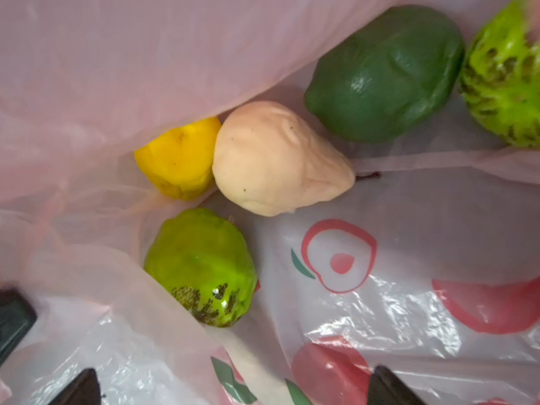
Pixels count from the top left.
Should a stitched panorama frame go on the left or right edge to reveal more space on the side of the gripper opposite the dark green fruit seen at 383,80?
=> left
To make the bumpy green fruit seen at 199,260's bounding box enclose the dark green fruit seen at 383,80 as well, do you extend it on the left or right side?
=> right
